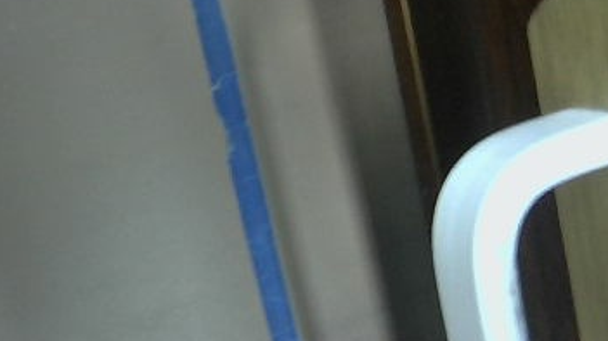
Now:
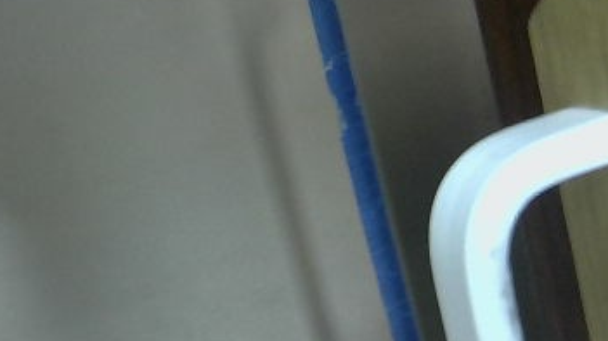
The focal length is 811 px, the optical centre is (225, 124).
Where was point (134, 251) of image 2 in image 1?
[4, 272]
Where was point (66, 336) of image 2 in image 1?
out of view
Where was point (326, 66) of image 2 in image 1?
[213, 86]
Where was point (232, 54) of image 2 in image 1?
[114, 71]
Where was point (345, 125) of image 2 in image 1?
[232, 147]
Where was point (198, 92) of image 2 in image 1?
[77, 109]
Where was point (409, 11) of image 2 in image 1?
[301, 33]
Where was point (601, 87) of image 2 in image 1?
moved
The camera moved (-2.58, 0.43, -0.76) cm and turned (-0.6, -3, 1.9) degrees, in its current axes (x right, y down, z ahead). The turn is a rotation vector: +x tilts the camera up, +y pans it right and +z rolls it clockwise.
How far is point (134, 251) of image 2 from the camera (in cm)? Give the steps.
Same point in image 1: (4, 272)
Lens distortion: small
Without the rotation = (4, 272) rotated by (0.6, 3, -1.9) degrees = (54, 268)
Disparity in x = 54 - 134 = -80 px
Pixels from centre = 54 - 225 = -171 px
Depth = (focal length · move right - pixels from centre · move ahead) / disparity = (811 · (-2.58) - (-171) · (-0.76)) / (-80) = (-2092.38 - 129.96) / (-80) = -2222.34 / (-80) = 27.8 cm
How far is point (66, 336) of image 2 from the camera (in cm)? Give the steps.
Same point in image 1: out of view, so can't triangulate
Estimated depth ≈ 27.8 cm
